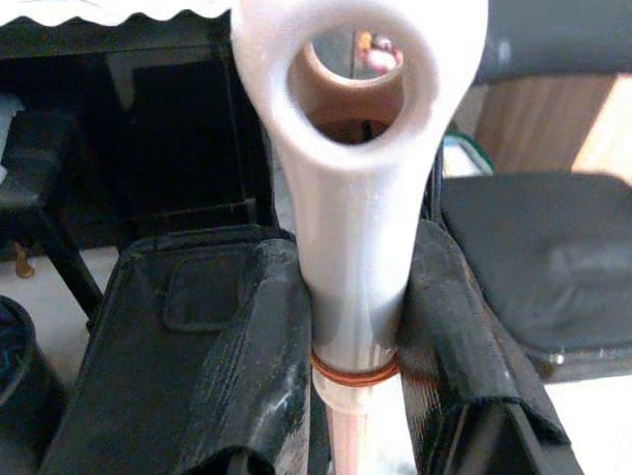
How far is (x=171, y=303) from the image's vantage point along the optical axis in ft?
2.369

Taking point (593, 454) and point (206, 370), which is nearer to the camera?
point (206, 370)

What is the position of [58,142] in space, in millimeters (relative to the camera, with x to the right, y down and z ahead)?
(-387, -143, 639)

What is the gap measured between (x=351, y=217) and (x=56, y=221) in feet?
2.209

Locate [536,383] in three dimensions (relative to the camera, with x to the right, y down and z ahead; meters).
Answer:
(0.032, 0.021, 0.060)

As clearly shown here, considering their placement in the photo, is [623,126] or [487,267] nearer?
[487,267]

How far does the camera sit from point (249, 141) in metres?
0.823

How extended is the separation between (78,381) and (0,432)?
10.5cm

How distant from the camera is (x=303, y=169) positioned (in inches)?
2.39

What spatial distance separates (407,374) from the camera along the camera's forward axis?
8.0 centimetres

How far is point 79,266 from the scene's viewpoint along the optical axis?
0.718 m

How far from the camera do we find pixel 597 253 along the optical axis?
0.583 meters

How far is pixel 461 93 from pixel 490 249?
1.881 ft

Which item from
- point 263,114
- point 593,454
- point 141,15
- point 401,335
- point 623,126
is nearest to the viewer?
point 263,114

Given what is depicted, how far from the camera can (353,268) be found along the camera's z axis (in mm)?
71

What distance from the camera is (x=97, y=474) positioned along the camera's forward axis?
51.9 cm

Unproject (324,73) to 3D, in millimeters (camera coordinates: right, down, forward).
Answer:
(1, -24, 63)

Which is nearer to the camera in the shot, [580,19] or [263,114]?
[263,114]

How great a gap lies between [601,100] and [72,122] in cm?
102.6

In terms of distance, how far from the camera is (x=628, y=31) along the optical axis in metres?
0.575

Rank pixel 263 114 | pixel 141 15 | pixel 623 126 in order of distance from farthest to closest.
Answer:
pixel 623 126, pixel 141 15, pixel 263 114

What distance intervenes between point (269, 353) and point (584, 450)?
3.094 ft
